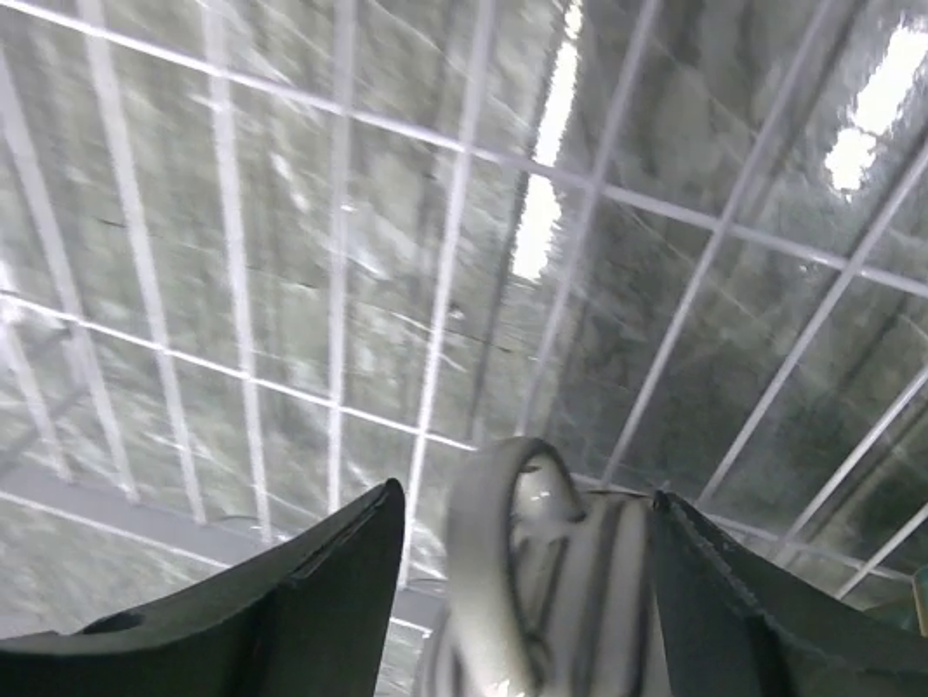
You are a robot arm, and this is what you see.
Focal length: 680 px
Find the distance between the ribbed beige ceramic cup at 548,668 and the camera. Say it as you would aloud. Six inches.
